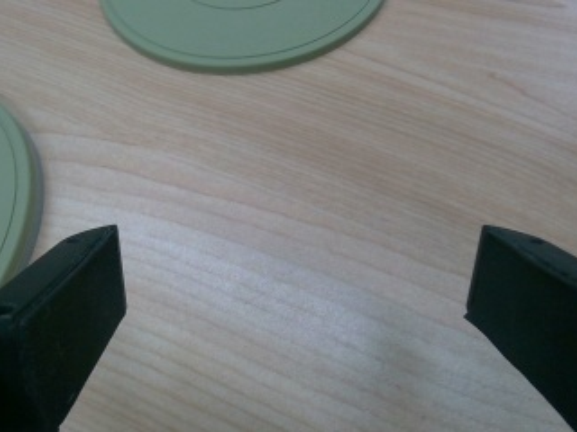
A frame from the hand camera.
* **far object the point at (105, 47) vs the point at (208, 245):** the point at (105, 47)
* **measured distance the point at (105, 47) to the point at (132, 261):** 11.8 cm
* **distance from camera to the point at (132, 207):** 15.3 cm
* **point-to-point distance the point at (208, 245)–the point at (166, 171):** 3.8 cm
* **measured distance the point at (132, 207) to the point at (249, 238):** 4.9 cm
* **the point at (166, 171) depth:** 15.9 cm
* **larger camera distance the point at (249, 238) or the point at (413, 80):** the point at (413, 80)
